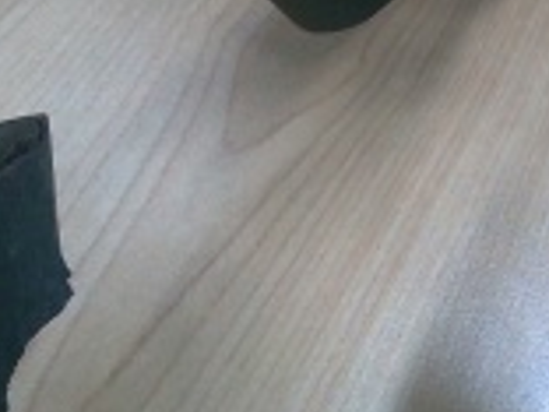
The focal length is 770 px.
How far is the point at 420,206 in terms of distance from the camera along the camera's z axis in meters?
0.139

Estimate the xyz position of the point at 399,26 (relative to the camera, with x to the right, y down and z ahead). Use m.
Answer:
(0.027, -0.038, 0.160)

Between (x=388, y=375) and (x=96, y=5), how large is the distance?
0.304 ft

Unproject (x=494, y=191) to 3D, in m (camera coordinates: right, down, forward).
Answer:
(0.041, -0.003, 0.143)

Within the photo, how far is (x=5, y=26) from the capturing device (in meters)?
0.150

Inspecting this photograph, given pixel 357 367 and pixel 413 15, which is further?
pixel 413 15

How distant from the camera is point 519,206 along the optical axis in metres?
0.141

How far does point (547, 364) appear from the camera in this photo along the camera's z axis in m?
0.127

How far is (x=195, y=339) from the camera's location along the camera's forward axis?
0.406 feet

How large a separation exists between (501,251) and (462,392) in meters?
0.027

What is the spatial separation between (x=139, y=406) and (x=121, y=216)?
0.032 metres

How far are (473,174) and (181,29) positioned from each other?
65 mm

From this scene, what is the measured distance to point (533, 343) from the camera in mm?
129

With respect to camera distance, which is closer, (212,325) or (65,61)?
(212,325)

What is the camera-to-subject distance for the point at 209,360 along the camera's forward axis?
12.2 cm

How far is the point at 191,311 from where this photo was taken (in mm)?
126

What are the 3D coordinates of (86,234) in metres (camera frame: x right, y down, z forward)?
(-0.032, 0.005, 0.131)

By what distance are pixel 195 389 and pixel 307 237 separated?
0.105 ft

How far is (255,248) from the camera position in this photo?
0.133 metres

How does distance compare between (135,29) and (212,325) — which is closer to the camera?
(212,325)
